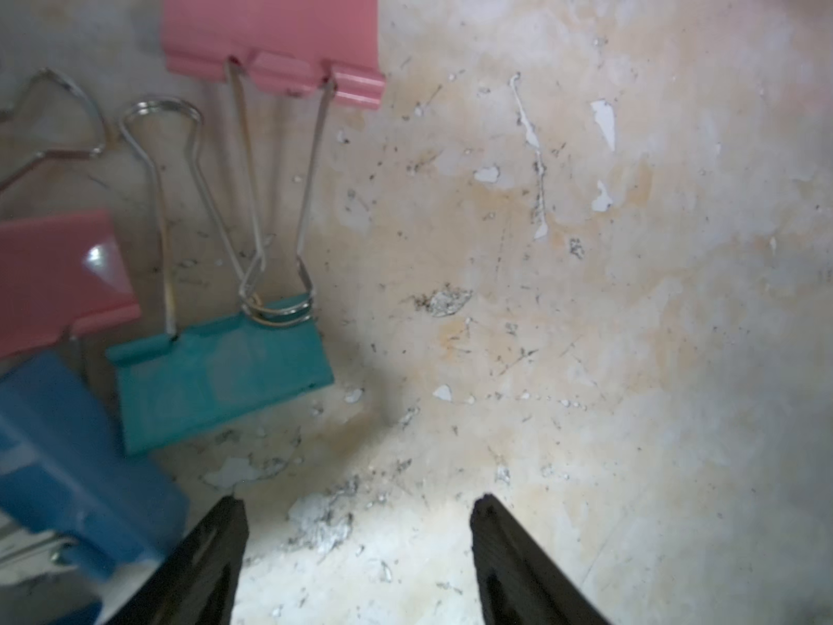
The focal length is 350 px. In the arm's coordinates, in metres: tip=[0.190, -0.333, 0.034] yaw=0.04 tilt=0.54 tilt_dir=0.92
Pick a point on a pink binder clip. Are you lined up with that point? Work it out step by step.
Pink binder clip: at (295, 44)
Going straight down, the gripper lands at: (341, 471)
Offset right in the picture ≈ -0.018 m
Offset up in the picture ≈ 0.112 m
Picture right, in the arm's axes = (cos(yaw), sin(yaw)) = (cos(0.04), sin(0.04)) = (0.999, 0.040)
Picture up, in the arm's axes = (-sin(yaw), cos(yaw)) = (-0.040, 0.999)
Move = offset right × picture right + offset up × picture up = -0.018 × (0.999, 0.040) + 0.112 × (-0.040, 0.999) = (-0.022, 0.111) m
Target = tip + move = (0.190, -0.333) + (-0.022, 0.111) = (0.168, -0.222) m
Length of the move = √((-0.022)² + 0.111²) = 0.113 m
Lined up (within 0.02 m)? 0.113 ≥ 0.02, so no
